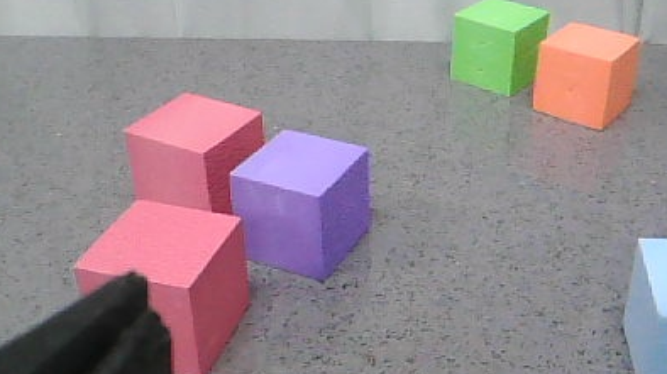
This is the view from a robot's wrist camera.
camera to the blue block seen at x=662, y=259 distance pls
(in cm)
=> 41.7 cm
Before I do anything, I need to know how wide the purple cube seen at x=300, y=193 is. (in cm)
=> 9.0 cm
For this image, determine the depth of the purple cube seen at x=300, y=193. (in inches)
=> 18.0 in
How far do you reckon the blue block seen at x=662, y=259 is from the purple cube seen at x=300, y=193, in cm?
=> 19.6 cm
